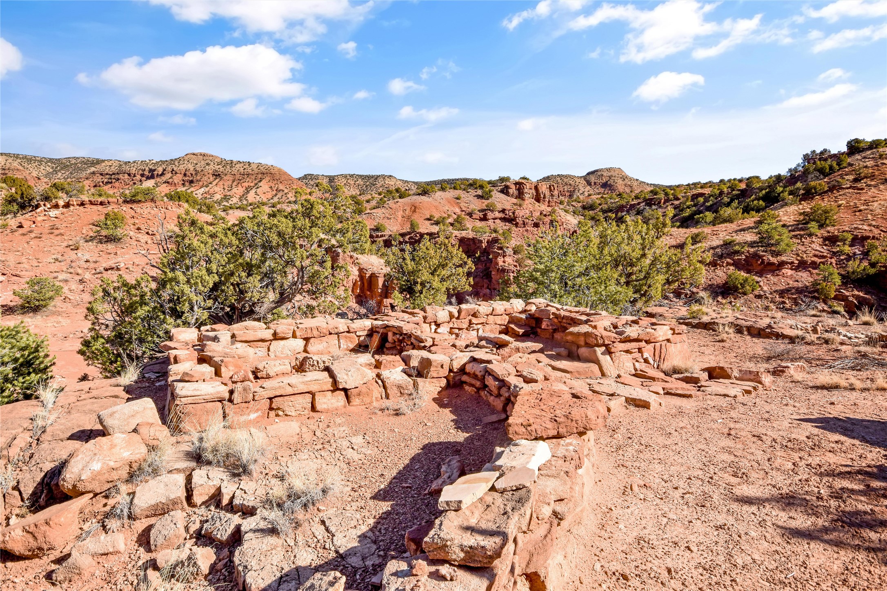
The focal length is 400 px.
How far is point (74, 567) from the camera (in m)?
3.52
